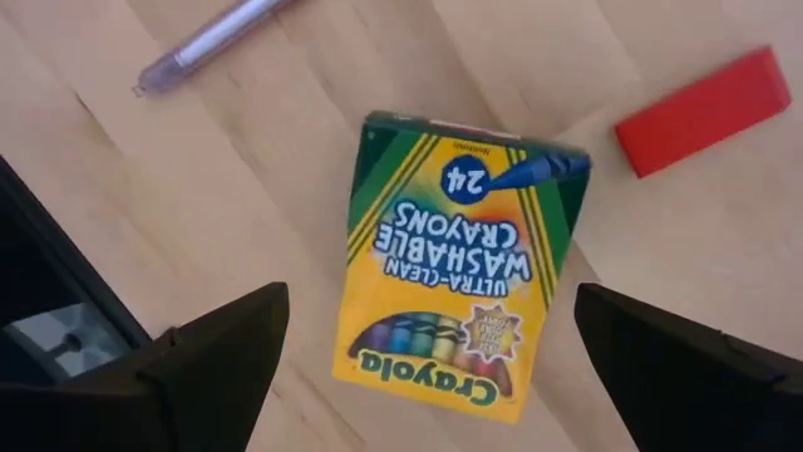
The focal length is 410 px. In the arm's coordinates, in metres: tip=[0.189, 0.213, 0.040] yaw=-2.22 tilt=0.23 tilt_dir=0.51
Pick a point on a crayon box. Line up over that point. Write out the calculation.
Crayon box: at (463, 266)
Where the gripper would land: (447, 263)
Offset right in the image ≈ 0.006 m
Offset up in the image ≈ -0.001 m
Image right, in the arm's axes = (cos(yaw), sin(yaw)) = (cos(-2.22), sin(-2.22)) = (-0.605, -0.797)
Image up, in the arm's axes = (-sin(yaw), cos(yaw)) = (0.797, -0.605)
Move = offset right × image right + offset up × image up = 0.006 × (-0.605, -0.797) + (-0.001) × (0.797, -0.605) = (-0.004, -0.004) m
Target = tip + move = (0.189, 0.213) + (-0.004, -0.004) = (0.185, 0.209) m
Distance to move = √((-0.004)² + (-0.004)²) = 0.006 m
Lined up already (within 0.02 m)? 0.006 < 0.02, so yes
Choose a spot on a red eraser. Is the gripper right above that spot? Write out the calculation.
Red eraser: at (703, 112)
Where the gripper would land: (447, 263)
Offset right in the image ≈ 0.077 m
Offset up in the image ≈ 0.049 m
Image right, in the arm's axes = (cos(yaw), sin(yaw)) = (cos(-2.22), sin(-2.22)) = (-0.605, -0.797)
Image up, in the arm's axes = (-sin(yaw), cos(yaw)) = (0.797, -0.605)
Move = offset right × image right + offset up × image up = 0.077 × (-0.605, -0.797) + 0.049 × (0.797, -0.605) = (-0.008, -0.091) m
Target = tip + move = (0.189, 0.213) + (-0.008, -0.091) = (0.181, 0.122) m
Distance to move = √((-0.008)² + (-0.091)²) = 0.091 m
Lined up (within 0.02 m)? 0.091 ≥ 0.02, so no
